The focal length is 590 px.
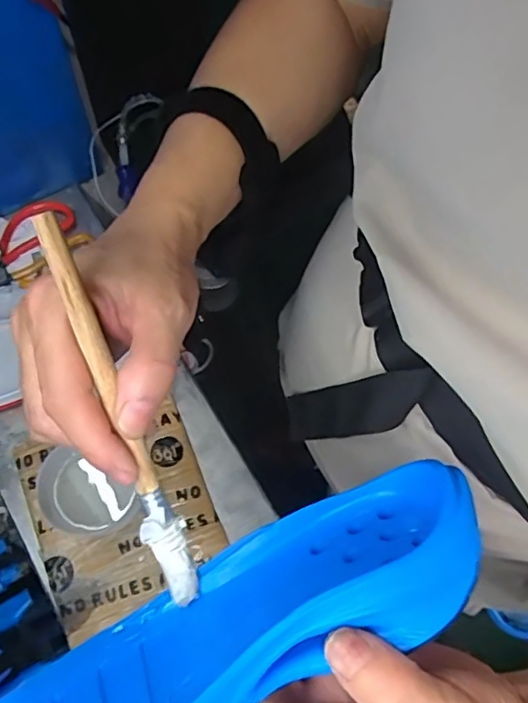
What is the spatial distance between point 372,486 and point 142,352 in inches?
5.26

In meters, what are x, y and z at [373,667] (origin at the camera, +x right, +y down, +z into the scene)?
(0.041, 0.118, 0.220)

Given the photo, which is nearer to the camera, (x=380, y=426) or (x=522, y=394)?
(x=522, y=394)

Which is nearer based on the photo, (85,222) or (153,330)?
(153,330)

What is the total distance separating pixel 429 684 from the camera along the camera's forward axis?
0.735 feet

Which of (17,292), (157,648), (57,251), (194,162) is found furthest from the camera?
(17,292)

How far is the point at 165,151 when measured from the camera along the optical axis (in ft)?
1.073

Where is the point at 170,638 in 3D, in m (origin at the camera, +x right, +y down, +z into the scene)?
(-0.042, 0.130, 0.265)

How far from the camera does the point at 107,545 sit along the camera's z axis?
1.940 ft

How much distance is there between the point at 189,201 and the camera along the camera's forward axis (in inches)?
12.21

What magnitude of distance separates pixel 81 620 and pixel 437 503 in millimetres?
454

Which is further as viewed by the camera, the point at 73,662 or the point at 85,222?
the point at 85,222

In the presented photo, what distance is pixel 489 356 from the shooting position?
0.259 meters

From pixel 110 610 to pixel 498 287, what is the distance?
49.4cm

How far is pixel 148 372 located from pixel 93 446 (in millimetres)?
38

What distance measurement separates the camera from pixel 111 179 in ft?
2.651

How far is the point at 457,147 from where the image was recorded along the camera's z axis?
0.839ft

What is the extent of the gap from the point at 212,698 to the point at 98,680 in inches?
2.74

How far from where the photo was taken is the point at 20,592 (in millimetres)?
618

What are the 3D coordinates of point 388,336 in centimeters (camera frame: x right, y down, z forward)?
(6.7, -0.8, 31.9)

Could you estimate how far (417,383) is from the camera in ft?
1.008

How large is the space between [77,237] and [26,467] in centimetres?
27.9

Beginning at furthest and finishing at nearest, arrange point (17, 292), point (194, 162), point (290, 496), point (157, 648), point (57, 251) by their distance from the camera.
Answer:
point (290, 496) > point (17, 292) > point (194, 162) > point (157, 648) > point (57, 251)
